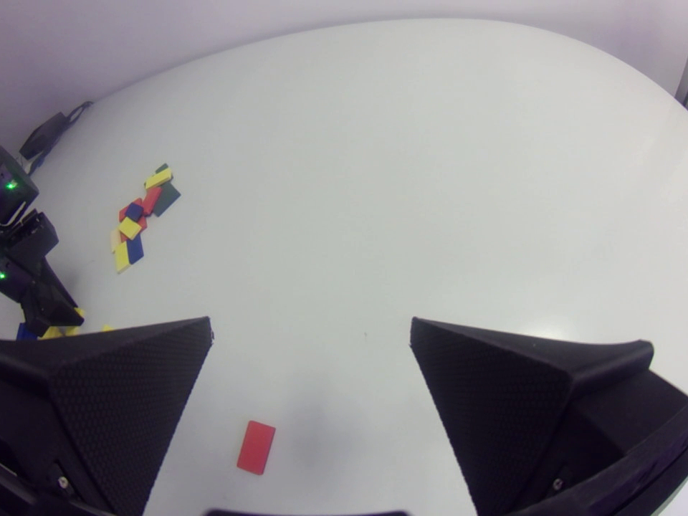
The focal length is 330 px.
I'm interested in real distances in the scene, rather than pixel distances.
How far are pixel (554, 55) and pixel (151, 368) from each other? 63.1 centimeters.
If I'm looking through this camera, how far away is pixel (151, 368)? 6.8 centimeters.
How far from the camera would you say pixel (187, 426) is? 23.4 centimeters.
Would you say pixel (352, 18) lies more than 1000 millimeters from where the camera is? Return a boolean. False
